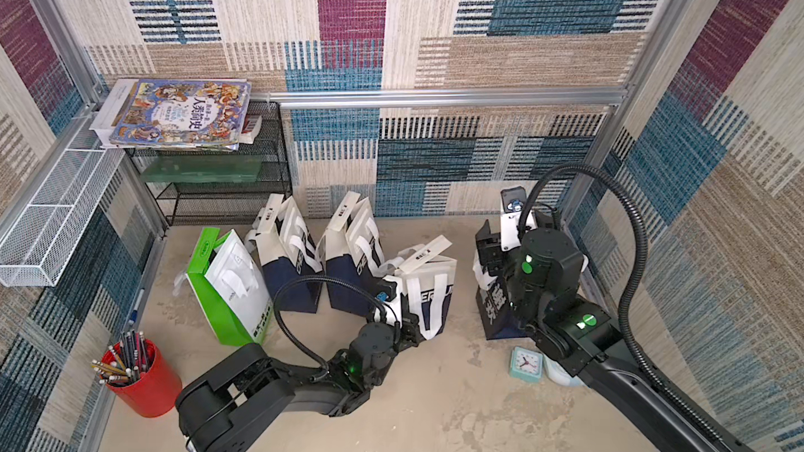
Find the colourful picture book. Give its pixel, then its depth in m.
(179, 112), 0.817 m
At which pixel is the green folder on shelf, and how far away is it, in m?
(169, 168), 1.002 m
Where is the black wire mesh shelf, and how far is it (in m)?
(187, 203), 1.216 m
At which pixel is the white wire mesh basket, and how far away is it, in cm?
(38, 247), 72.0 cm
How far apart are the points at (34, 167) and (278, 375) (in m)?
0.634
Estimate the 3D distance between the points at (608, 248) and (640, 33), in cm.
49.0
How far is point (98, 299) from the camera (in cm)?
96.9
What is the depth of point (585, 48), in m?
0.900
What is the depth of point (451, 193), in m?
1.219
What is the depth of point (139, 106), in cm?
82.6
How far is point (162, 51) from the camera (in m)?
0.883
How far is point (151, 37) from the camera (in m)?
0.857
